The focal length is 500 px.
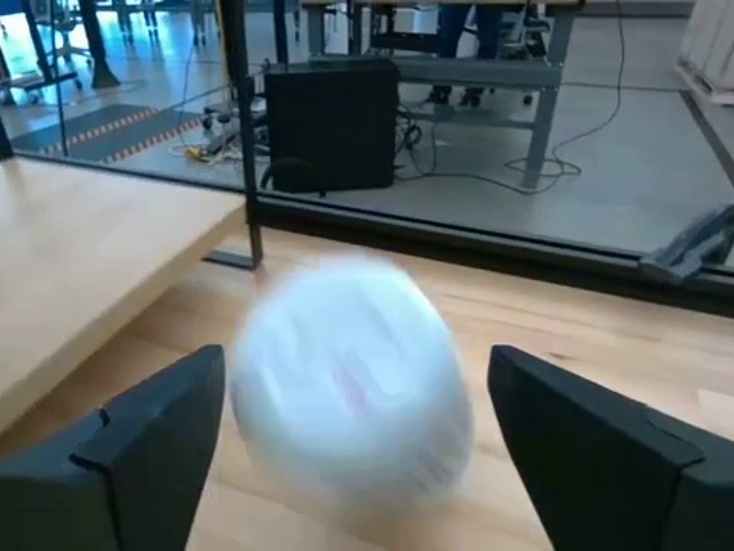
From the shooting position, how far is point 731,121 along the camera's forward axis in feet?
10.895

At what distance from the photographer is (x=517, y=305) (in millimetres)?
287

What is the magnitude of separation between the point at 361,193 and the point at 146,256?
203.9cm

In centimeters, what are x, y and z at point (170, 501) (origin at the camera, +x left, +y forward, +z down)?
(3.1, 7.4, 3.5)

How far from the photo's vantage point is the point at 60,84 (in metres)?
3.336

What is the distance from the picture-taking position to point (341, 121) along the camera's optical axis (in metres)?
2.051

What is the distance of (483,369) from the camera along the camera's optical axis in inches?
9.58

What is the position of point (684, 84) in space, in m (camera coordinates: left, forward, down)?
(-2.287, 3.852, -1.382)

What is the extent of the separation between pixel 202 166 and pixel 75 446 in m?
2.549

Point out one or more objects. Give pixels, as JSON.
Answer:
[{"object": "white-capped bottle", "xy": [352, 386]}]

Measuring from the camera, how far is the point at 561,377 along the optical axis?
3.56 inches

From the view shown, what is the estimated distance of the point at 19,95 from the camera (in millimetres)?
3262

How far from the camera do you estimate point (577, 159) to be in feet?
8.858

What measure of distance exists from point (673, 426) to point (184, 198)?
279mm

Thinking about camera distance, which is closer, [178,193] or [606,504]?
[606,504]

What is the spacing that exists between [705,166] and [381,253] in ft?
9.592

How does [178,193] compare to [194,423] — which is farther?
[178,193]

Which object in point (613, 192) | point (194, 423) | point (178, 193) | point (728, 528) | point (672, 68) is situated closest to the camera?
point (728, 528)
